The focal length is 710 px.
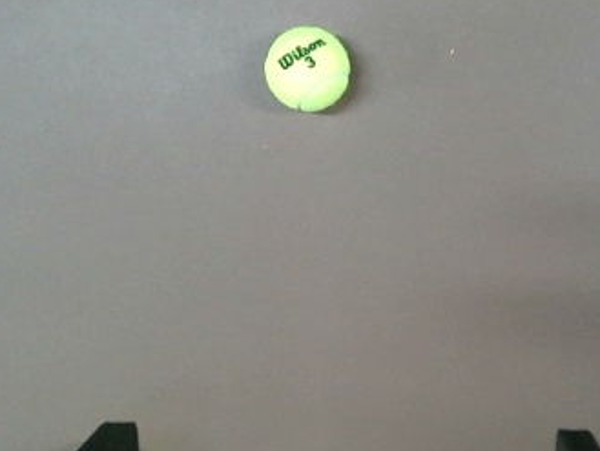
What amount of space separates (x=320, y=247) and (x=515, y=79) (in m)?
0.23

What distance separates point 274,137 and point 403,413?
279 mm

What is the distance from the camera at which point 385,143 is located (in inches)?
24.27

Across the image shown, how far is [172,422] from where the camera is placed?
68.9 centimetres

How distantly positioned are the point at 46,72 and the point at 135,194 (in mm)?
132

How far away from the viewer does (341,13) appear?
60.4 cm

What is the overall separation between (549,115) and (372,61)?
0.16m

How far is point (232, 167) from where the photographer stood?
0.64m

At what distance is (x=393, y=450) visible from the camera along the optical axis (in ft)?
2.17

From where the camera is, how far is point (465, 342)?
0.64 meters

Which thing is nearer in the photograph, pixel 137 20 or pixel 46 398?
pixel 137 20

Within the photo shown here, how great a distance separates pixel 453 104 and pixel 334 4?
134 mm

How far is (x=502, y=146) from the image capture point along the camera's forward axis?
601 mm

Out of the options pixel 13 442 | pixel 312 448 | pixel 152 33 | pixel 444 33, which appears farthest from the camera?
pixel 13 442

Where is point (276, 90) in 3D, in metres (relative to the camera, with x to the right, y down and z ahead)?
(-0.018, -0.110, 0.578)

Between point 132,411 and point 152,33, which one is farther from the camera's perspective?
point 132,411

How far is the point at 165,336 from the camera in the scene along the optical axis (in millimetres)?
676

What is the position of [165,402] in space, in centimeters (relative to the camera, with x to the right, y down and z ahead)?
(-12.3, 16.5, 68.7)

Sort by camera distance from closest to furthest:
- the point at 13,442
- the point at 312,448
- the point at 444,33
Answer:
the point at 444,33 < the point at 312,448 < the point at 13,442

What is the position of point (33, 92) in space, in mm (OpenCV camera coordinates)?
(-233, -119, 656)

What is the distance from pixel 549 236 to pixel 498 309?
0.08 meters

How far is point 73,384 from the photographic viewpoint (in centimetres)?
69.7

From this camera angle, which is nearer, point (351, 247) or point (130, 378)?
point (351, 247)
